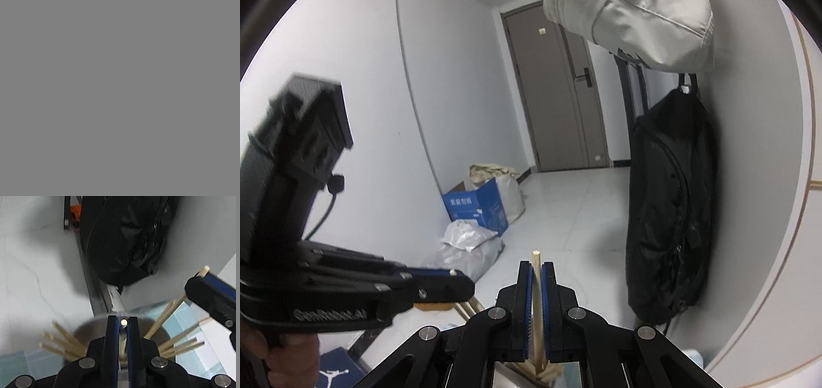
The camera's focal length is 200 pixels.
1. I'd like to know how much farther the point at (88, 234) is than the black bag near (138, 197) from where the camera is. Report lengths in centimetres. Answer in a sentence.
Along the optical axis, the point at (88, 234) is offset behind the black bag near (138, 197) by 21.1cm.
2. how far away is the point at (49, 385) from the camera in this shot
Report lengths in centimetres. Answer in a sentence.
Along the camera's viewing axis, the point at (49, 385) is 7.1cm out.
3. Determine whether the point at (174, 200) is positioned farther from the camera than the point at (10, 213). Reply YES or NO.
NO.
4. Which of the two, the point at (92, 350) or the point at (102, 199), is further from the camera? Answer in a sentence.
Depth comparison of the point at (92, 350) and the point at (102, 199): the farther is the point at (102, 199).
